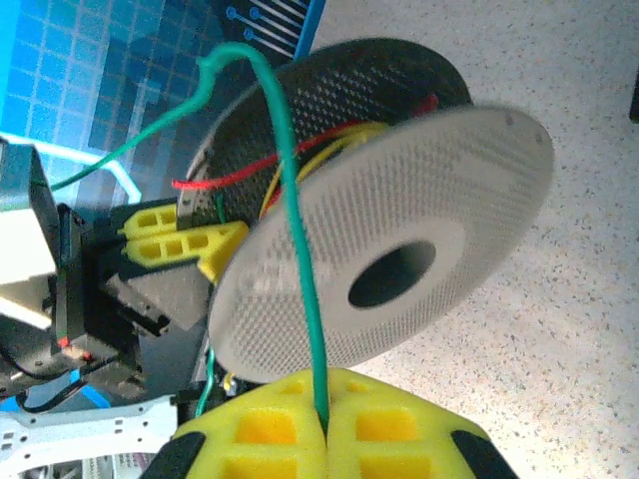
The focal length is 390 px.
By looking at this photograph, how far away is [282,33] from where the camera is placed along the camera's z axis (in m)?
0.726

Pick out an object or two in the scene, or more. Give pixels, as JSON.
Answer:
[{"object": "green cable", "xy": [301, 259]}]

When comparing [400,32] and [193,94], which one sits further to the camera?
[193,94]

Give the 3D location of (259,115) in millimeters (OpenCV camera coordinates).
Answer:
(-28, -58, 177)

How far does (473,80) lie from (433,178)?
298 millimetres

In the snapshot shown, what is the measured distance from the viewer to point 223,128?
0.572 feet

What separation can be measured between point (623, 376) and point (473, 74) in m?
0.300

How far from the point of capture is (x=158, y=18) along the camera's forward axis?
2.032 feet

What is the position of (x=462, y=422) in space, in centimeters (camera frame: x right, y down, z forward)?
(2.4, 3.0, 6.6)

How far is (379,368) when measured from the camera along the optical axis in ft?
1.426

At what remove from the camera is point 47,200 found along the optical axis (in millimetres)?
166

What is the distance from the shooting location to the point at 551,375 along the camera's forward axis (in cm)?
29.3

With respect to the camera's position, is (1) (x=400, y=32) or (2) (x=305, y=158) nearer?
(2) (x=305, y=158)

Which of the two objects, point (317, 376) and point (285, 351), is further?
point (285, 351)

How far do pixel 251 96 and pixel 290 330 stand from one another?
4.40 inches

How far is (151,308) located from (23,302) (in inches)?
2.32

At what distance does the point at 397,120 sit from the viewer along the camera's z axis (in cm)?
20.9

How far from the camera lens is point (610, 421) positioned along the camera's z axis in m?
0.260
